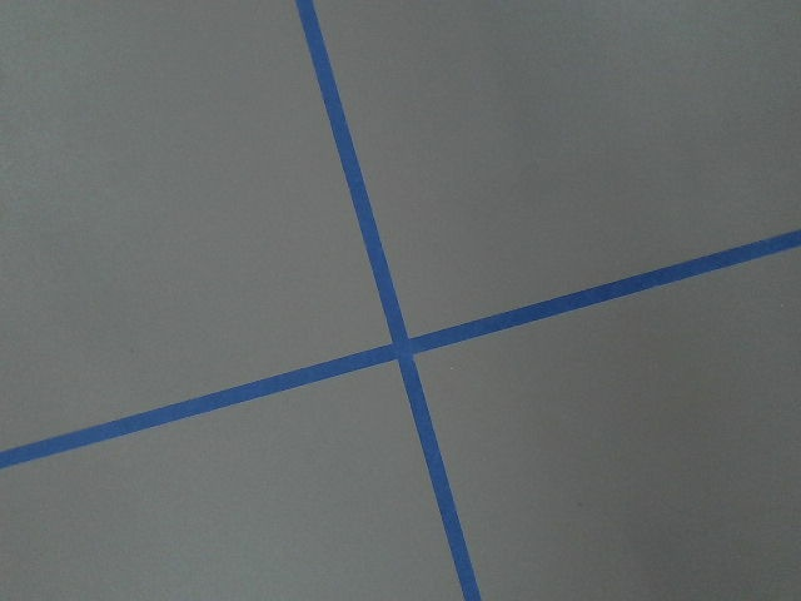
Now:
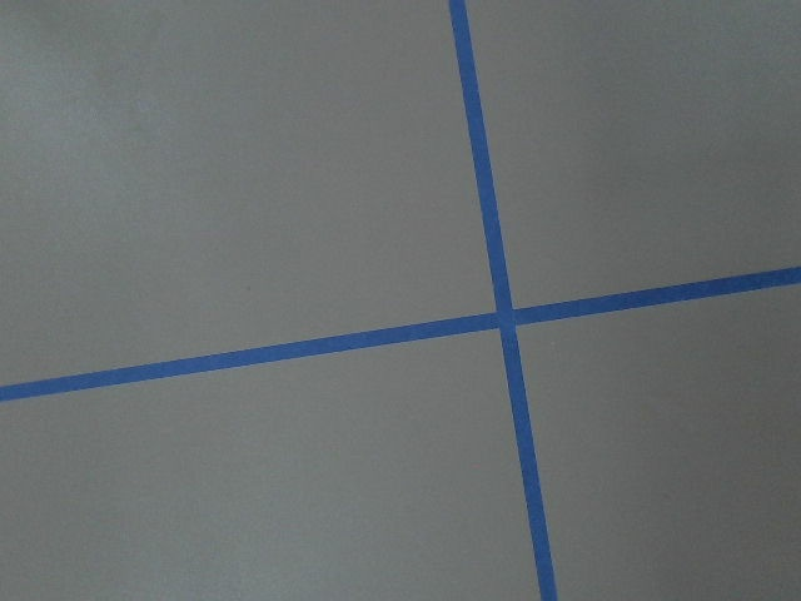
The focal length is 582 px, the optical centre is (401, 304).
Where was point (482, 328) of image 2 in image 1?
[380, 361]
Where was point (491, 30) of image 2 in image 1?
[353, 60]
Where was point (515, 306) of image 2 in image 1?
[410, 335]
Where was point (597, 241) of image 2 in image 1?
[482, 261]
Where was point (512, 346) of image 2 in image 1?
[412, 375]
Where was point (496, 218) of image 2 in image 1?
[380, 249]
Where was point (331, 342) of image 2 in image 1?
[226, 395]
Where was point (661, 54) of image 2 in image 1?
[522, 70]
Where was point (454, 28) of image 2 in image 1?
[316, 60]
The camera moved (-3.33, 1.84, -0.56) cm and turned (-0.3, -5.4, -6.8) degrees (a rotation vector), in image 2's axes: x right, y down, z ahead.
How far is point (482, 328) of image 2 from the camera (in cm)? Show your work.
In image 1: (380, 361)
Lens distortion: small
Without the rotation = (380, 361) rotated by (0.3, 5.4, 6.8) degrees = (428, 358)
Parallax in x = 428 - 482 = -54 px
Pixels from centre = 428 - 401 = 27 px
Depth = (focal length * move right - pixels from centre * move ahead) / parallax = (582 * (-3.33) - 27 * (-0.56)) / (-54) = (-1938.06 - (-15.12)) / (-54) = -1922.94 / (-54) = 35.6 cm
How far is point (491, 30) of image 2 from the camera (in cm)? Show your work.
In image 1: (353, 60)
Lens distortion: small
Without the rotation = (353, 60) rotated by (0.3, 5.4, 6.8) degrees = (437, 56)
Parallax in x = 437 - 491 = -54 px
Pixels from centre = 437 - 401 = 36 px
Depth = (focal length * move right - pixels from centre * move ahead) / parallax = (582 * (-3.33) - 36 * (-0.56)) / (-54) = (-1938.06 - (-20.16)) / (-54) = -1917.9 / (-54) = 35.5 cm
